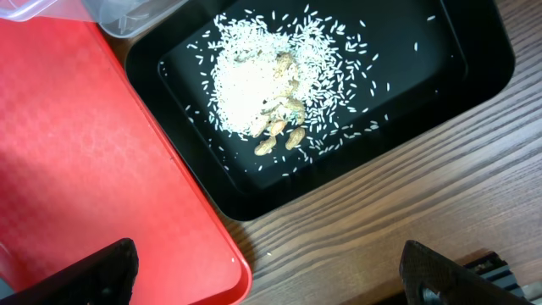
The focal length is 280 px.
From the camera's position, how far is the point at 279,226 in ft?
1.016

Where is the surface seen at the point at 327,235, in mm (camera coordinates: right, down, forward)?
(66, 94, 308)

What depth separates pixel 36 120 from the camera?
0.295m

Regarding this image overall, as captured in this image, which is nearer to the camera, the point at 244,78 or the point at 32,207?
the point at 244,78

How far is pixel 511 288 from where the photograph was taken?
0.969 feet

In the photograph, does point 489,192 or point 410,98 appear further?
point 489,192

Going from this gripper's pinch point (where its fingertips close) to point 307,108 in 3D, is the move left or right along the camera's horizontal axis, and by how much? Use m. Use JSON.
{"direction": "right", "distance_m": 0.038}

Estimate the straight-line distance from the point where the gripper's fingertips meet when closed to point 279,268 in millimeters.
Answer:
255

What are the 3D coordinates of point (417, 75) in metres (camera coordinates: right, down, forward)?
(0.136, -0.069, 0.249)

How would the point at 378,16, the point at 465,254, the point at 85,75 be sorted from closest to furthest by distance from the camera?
1. the point at 378,16
2. the point at 85,75
3. the point at 465,254

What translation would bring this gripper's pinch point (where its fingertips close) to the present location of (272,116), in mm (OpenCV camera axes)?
(4, -69, 170)

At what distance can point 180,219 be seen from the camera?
1.035 feet

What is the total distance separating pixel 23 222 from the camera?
1.105ft

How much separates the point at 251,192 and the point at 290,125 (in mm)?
84

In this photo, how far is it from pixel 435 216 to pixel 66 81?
1.347 ft

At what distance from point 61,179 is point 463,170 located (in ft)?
1.431

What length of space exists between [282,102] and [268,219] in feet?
0.436

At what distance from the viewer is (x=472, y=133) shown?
0.261 meters

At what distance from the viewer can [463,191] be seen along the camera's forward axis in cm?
28.0

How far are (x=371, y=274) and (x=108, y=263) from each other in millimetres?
311

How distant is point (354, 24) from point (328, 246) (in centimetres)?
23.0

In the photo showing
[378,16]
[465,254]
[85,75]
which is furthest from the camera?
[465,254]

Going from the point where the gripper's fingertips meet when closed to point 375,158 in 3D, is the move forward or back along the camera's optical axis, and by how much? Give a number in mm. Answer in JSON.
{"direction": "forward", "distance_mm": 147}

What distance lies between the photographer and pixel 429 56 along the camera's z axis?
0.243 m

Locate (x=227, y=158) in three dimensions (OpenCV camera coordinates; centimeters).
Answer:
(-4.3, 0.7, 28.8)

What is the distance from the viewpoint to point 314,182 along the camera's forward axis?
0.266m

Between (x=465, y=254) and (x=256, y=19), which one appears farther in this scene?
(x=465, y=254)
